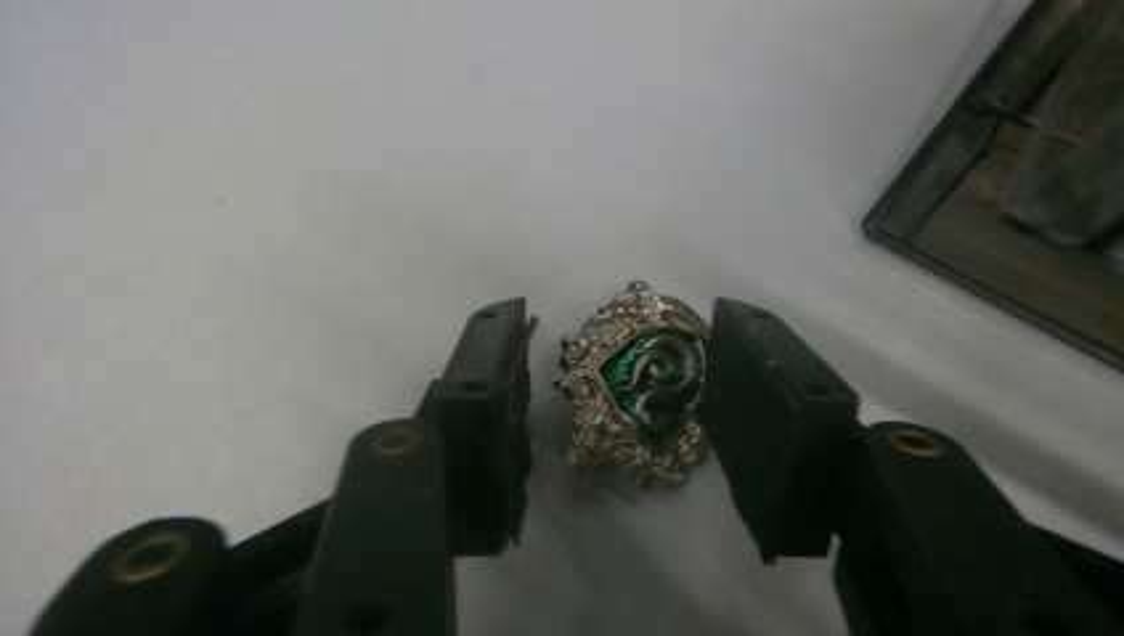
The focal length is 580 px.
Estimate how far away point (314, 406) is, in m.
0.112
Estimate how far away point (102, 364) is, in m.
0.114
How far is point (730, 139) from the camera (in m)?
0.155
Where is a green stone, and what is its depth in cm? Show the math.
Pixel: (653, 372)
Opposite edges: (633, 341), (693, 414)
Span in the image = √((693 − 633)² + (414 − 341)²) = 94 px
Physical span ≈ 1.6 cm
Distance from the camera = focal length × physical span ÷ span in the image = 580 × 1.6 ÷ 94 = 9.9 cm
